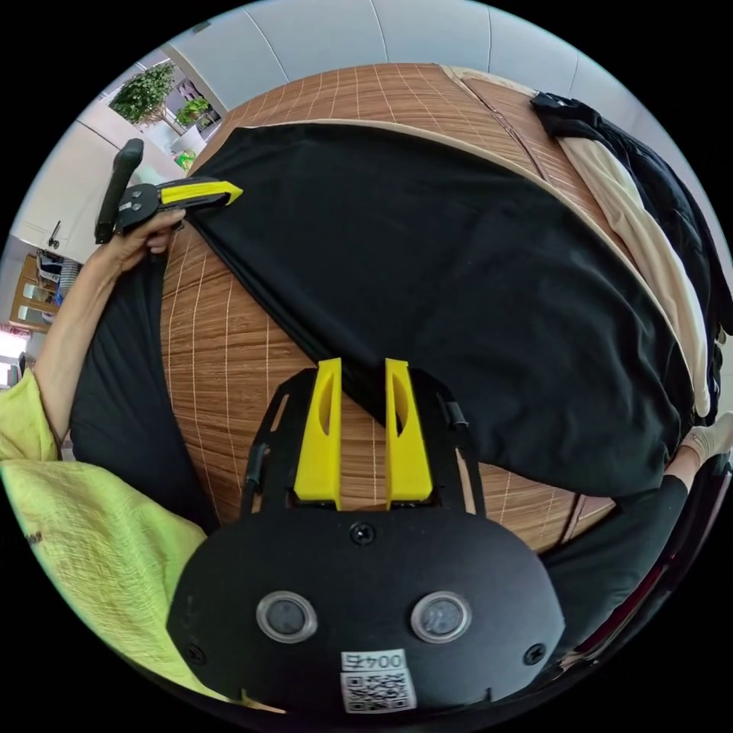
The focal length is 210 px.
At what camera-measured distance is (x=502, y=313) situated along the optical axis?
170 mm

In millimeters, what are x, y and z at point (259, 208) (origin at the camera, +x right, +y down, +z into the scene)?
(-150, -226, 218)

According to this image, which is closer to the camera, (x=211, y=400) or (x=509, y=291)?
(x=509, y=291)

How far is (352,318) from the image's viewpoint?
0.195 meters

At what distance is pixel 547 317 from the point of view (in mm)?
159

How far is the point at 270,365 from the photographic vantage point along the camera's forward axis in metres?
0.216

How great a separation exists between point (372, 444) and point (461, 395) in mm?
93

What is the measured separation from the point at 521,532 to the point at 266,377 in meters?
0.342

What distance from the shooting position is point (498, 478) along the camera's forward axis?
0.570 feet

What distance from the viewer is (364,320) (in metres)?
0.193

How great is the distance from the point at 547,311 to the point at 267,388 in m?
0.300

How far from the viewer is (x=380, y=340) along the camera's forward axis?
0.623 ft

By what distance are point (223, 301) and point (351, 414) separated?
0.719 feet

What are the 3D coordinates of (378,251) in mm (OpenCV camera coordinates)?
(9, -122, 193)

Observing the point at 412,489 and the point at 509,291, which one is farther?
the point at 509,291

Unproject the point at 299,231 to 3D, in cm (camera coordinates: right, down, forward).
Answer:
(-8.1, -16.4, 20.8)

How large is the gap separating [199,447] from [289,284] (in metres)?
0.262

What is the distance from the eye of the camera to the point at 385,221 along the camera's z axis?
19.2 centimetres

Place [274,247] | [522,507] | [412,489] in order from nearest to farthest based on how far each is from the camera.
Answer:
[412,489] < [522,507] < [274,247]

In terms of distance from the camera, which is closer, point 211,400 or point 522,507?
point 522,507

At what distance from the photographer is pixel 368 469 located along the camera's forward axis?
7.78 inches

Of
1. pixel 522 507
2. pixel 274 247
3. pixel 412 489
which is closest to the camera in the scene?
pixel 412 489

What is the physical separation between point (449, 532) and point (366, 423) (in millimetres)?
156
